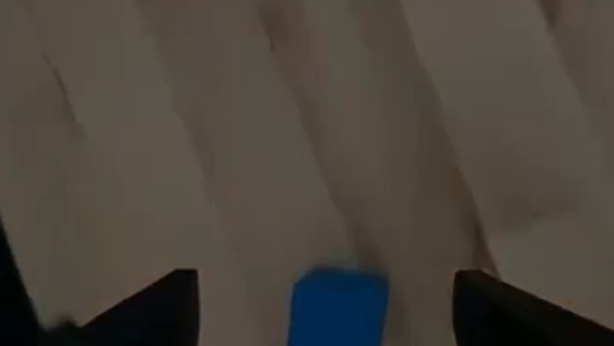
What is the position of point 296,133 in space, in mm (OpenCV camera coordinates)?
(-5, -15, 232)

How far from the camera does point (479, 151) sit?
0.21 meters

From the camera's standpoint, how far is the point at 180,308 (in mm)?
88

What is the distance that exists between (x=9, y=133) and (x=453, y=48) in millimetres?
199

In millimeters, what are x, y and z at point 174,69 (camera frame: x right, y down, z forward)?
(-55, -43, 245)

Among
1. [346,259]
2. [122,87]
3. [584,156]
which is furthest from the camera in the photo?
[122,87]

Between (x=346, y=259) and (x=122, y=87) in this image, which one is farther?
(x=122, y=87)

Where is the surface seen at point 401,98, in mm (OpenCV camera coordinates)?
(34, -27, 221)

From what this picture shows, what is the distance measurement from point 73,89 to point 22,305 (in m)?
0.10

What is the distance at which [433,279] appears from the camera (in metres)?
0.22

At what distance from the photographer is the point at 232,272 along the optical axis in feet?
0.79

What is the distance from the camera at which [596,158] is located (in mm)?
204

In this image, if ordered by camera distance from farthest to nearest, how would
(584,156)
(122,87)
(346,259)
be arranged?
(122,87) > (346,259) > (584,156)

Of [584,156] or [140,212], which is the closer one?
[584,156]

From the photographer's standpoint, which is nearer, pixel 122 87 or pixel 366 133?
pixel 366 133

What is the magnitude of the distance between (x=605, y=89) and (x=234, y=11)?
0.454ft

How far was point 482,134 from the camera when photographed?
214 millimetres

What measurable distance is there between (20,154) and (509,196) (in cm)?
21.2

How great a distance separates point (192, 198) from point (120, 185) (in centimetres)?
3.5

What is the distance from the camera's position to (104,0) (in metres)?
0.25

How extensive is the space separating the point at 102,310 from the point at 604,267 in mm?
201

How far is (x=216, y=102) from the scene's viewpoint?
0.24 meters

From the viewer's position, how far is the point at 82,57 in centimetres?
25.6
